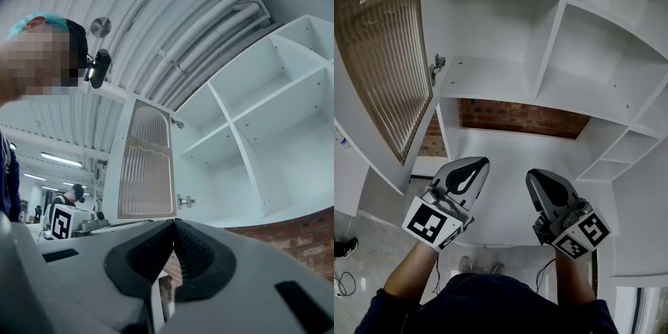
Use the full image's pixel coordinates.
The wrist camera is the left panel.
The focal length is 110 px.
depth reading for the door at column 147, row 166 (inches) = 15.9
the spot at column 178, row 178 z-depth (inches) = 18.3
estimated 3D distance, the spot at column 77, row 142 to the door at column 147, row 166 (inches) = 121.4
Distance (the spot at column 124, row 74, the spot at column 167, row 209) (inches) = 66.7
